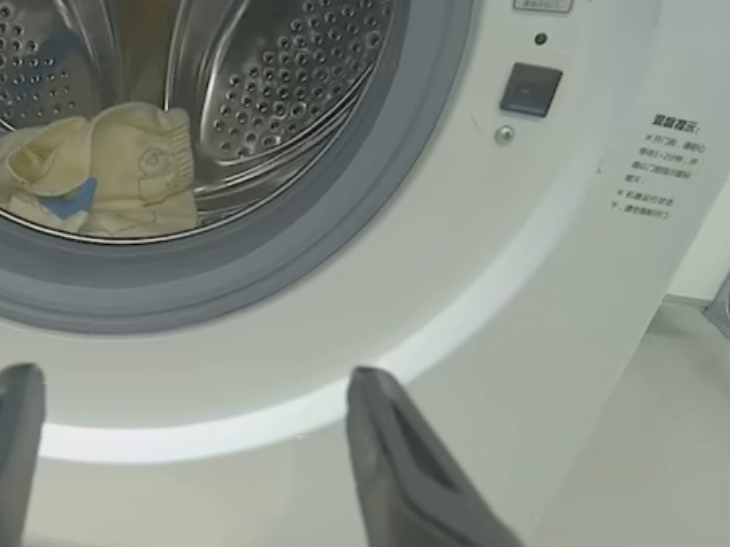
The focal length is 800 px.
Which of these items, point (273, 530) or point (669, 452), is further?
point (669, 452)

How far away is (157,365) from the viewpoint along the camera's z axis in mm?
433

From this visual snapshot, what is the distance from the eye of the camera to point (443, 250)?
0.42 m

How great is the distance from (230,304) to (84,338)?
0.08 m

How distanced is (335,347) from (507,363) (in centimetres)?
8.9

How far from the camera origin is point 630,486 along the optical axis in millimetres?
945

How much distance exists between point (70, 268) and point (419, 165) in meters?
0.19

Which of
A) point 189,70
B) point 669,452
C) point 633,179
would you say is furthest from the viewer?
point 669,452

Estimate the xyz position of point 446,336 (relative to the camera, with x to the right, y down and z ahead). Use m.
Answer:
(0.042, 0.033, 0.427)

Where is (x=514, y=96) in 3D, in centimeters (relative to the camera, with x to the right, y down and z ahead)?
(6.7, -8.0, 37.9)

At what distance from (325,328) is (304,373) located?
0.102 ft

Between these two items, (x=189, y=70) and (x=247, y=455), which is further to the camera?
(x=189, y=70)

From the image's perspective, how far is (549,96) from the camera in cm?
38.1

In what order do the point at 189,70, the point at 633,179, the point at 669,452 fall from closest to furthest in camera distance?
the point at 633,179
the point at 189,70
the point at 669,452

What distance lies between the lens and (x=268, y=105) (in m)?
0.73

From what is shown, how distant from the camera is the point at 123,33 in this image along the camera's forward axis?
2.211ft

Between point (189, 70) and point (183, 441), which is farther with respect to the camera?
point (189, 70)

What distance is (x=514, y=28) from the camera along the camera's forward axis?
363mm

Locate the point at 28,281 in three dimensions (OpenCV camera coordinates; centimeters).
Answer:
(-17.5, 0.5, 39.6)

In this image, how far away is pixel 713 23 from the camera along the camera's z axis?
0.36 metres

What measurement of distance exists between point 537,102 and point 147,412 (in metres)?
0.26

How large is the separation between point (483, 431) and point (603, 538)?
1.555 feet

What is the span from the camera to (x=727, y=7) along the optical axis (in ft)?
1.17
